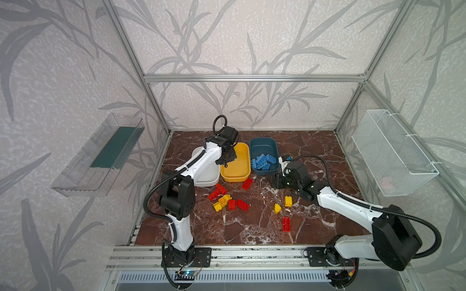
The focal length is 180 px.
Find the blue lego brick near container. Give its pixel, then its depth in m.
(269, 157), 1.016 m
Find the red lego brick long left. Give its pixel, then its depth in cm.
(212, 196), 90.3 cm
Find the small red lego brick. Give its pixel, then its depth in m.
(232, 204), 0.876 m
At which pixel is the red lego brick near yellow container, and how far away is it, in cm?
(249, 181), 96.1 cm
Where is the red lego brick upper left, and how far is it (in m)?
(220, 190), 0.919 m
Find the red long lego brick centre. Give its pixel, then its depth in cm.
(240, 203), 88.9 cm
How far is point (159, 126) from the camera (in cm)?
118.2
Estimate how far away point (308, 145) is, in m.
1.15
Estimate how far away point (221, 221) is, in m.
0.85
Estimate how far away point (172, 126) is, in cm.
124.5
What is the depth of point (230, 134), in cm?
73.1
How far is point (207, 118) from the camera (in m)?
1.20
